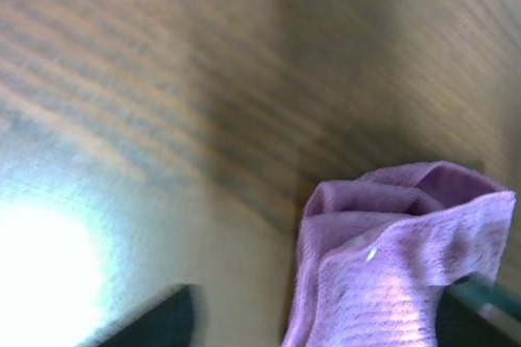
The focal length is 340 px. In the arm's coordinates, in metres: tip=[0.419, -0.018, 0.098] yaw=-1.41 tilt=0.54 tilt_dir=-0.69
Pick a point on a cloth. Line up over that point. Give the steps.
Cloth: pixel (405, 227)
Spot straight below the gripper: (231, 222)
Error right in the picture ≈ 0.068 m
Error up in the picture ≈ 0.005 m
Picture right, in the arm's axes = (cos(yaw), sin(yaw)) = (cos(-1.41), sin(-1.41)) = (0.160, -0.987)
Picture up, in the arm's axes = (-sin(yaw), cos(yaw)) = (0.987, 0.160)
Move = error right × picture right + error up × picture up = 0.068 × (0.160, -0.987) + 0.005 × (0.987, 0.160) = (0.016, -0.066) m
New position = tip + move = (0.419, -0.018) + (0.016, -0.066) = (0.435, -0.084) m
Distance to move = √(0.016² + (-0.066)²) = 0.068 m
Lined up before the move (within 0.02 m)? 0.068 ≥ 0.02, so no
